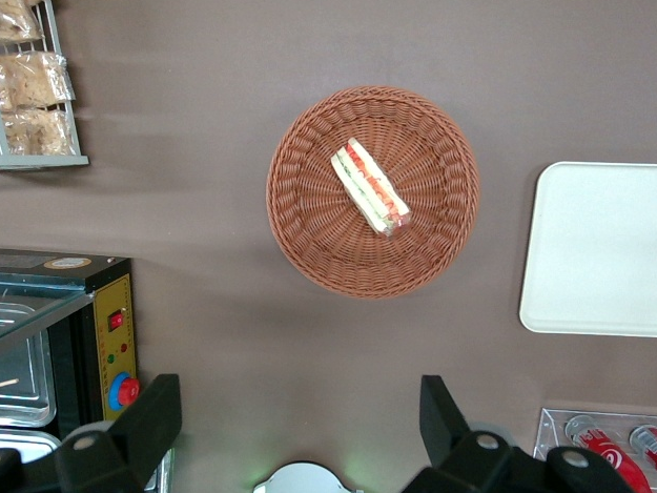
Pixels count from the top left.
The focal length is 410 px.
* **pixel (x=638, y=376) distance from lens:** 650 millimeters
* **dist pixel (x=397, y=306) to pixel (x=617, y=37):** 482 millimeters
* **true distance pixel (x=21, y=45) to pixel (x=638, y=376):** 1069 millimeters
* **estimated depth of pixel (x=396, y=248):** 619 millimeters
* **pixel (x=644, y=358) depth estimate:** 642 millimeters
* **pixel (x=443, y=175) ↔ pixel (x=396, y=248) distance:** 127 millimeters
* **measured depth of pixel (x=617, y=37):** 546 millimeters
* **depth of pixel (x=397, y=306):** 652 millimeters
